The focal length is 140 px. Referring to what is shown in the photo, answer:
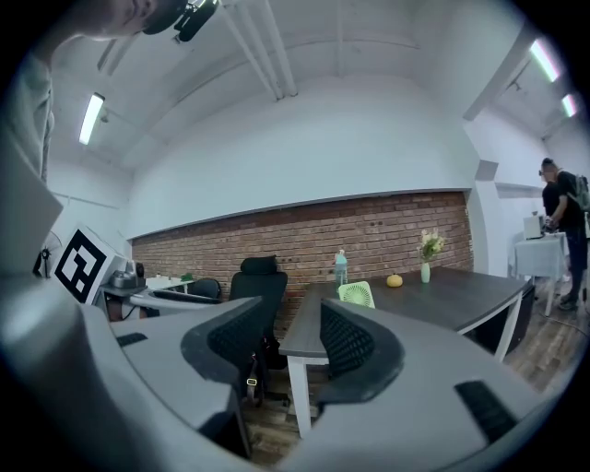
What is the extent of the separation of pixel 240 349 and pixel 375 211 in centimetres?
126.9

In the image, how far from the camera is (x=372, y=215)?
1.072 meters

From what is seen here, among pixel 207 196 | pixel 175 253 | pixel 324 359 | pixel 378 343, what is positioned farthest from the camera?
pixel 175 253

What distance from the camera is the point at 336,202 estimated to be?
1.156 m

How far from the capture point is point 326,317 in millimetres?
92

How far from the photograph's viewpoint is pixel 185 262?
1526 mm

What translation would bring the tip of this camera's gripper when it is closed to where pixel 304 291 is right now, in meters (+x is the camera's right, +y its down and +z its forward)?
(0.114, 0.461, 1.038)

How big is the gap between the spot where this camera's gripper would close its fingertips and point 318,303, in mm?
697

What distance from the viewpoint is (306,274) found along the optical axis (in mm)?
1157

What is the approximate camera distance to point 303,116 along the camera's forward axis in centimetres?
116.4

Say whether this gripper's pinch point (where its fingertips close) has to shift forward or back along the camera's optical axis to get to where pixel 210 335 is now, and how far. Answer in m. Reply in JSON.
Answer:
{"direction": "back", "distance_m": 0.059}

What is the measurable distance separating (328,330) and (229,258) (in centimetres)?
145.7

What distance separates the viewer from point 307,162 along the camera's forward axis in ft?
3.641

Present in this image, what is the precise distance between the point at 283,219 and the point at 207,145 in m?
1.412

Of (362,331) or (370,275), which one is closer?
(362,331)

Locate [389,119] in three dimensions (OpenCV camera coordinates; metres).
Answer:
(0.944, -1.099, 0.964)

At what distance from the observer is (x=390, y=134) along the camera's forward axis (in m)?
0.957

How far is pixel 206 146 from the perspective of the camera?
1440 millimetres

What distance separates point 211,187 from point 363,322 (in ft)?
5.419

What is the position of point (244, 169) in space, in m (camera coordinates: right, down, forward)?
(-0.463, -0.616, 1.252)

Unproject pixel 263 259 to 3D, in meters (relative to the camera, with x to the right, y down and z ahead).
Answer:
(-0.243, 0.227, 1.137)

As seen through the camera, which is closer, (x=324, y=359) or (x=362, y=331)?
(x=362, y=331)

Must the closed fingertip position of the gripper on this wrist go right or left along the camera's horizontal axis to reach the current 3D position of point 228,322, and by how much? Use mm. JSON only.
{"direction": "left", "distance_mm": 26}

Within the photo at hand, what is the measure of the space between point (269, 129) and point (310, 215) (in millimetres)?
991

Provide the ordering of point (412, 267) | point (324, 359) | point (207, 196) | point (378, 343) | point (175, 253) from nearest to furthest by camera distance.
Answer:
point (378, 343), point (324, 359), point (412, 267), point (207, 196), point (175, 253)

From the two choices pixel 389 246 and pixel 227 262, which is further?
pixel 227 262

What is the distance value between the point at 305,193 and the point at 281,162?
37.5cm
